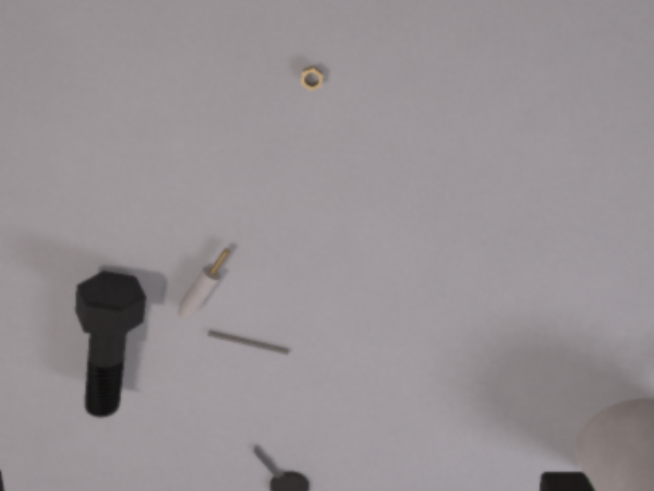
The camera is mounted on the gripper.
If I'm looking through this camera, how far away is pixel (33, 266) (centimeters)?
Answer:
40.9
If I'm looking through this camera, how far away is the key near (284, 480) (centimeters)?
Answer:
49.8
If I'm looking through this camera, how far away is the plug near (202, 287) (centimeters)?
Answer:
40.2
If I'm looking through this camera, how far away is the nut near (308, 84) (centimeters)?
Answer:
34.4
